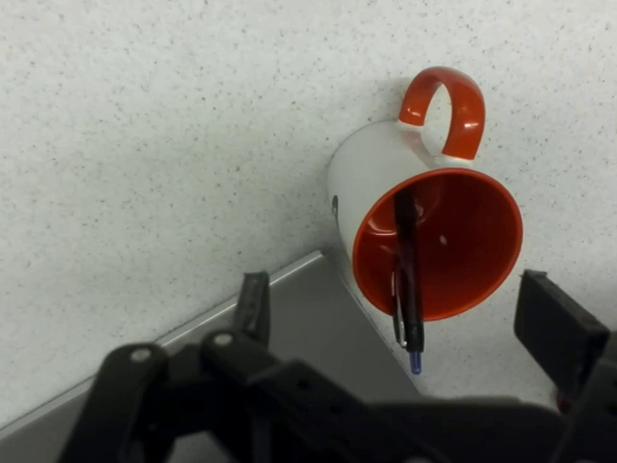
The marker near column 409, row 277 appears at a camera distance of 0.243 metres.
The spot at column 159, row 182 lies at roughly 0.297 metres from the camera.
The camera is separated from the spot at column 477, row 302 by 0.240 metres.
